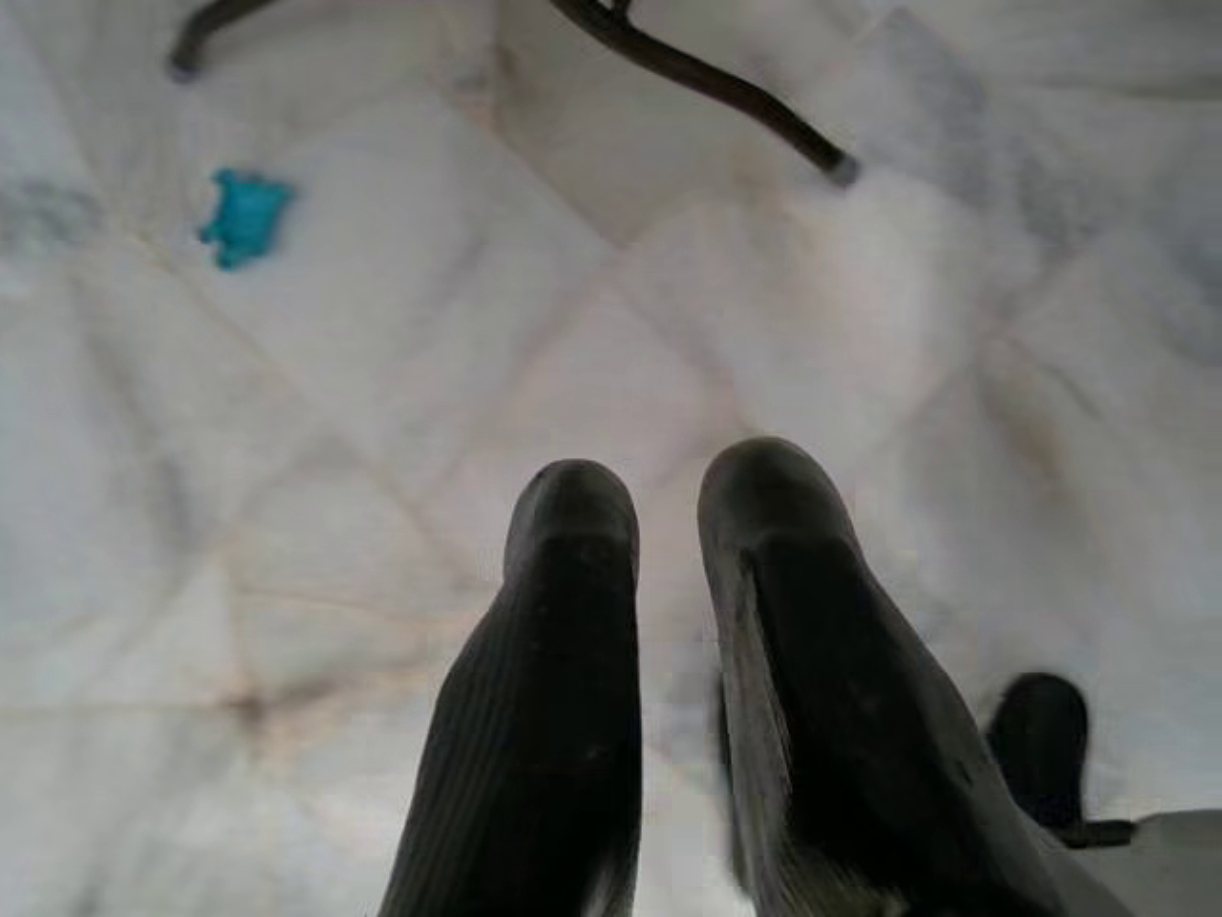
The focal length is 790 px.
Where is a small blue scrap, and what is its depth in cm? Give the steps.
Position in the image: (245, 213)
Edge pixels: (212, 213), (278, 234)
Size in pixels = sqrt((278 - 212)^2 + (234 - 213)^2) = 69 px
Physical size ≈ 6.9 cm
Distance = focal length * physical size / size in pixels = 790 * 6.9 / 69 = 79.0 cm
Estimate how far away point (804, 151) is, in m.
0.646
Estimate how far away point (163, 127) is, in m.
0.793
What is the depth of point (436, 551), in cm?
68.4
